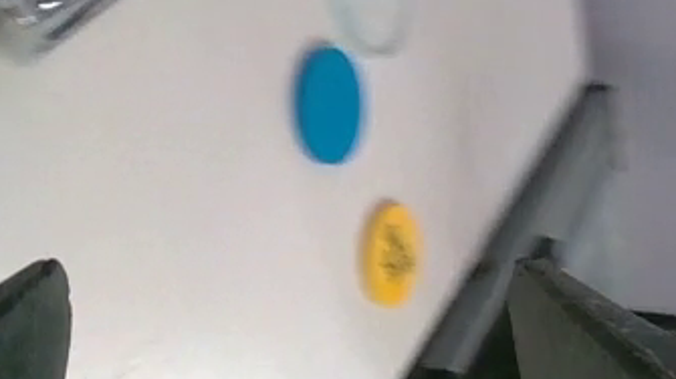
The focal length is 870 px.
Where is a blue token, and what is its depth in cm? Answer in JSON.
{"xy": [327, 81], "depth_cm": 36.7}
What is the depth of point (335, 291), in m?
0.38
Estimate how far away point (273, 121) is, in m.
0.34
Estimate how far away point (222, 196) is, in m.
0.32
